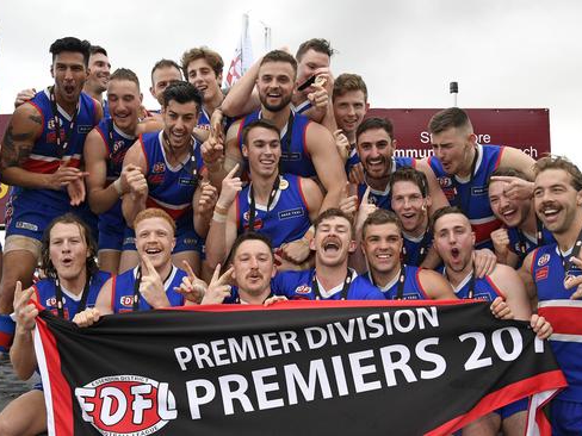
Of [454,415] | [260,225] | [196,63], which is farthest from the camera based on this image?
[196,63]

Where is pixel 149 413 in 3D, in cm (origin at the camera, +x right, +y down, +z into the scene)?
(-75, 104, 336)

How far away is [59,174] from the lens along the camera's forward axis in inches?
183

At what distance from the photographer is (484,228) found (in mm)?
4804

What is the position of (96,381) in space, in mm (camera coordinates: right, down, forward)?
(-1050, 884, 3397)

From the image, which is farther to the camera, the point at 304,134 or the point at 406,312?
the point at 304,134

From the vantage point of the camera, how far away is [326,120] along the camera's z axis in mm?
4935

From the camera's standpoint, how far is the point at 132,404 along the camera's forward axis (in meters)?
3.38

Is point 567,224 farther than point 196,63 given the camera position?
No

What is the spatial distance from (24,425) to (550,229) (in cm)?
319

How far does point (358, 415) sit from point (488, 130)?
331 inches

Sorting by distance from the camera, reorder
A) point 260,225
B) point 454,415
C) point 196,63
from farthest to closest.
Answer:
1. point 196,63
2. point 260,225
3. point 454,415

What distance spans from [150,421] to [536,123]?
936 cm

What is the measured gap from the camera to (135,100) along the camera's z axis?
5.03m

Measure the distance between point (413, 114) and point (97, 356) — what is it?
8.21 meters

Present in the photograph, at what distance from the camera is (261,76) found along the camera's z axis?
4.68 m

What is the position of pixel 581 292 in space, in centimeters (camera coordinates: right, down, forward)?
(144, 37, 326)

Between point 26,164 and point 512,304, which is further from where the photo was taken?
point 26,164

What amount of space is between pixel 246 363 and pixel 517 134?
8.72 m

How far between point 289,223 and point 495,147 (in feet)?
5.91

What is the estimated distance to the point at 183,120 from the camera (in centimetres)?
456

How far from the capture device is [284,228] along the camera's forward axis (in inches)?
174

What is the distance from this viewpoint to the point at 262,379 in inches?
135
